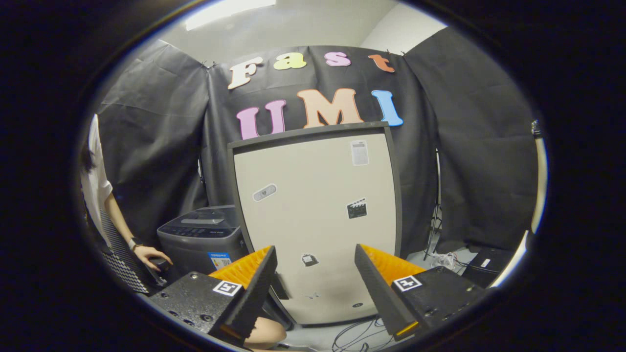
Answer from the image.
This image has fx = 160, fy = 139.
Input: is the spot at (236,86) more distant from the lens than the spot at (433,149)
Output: no
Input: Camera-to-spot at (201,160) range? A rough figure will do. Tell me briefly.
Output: It's roughly 69 cm from the lens.
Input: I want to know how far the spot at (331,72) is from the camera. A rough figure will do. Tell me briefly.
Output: That's 69 cm.
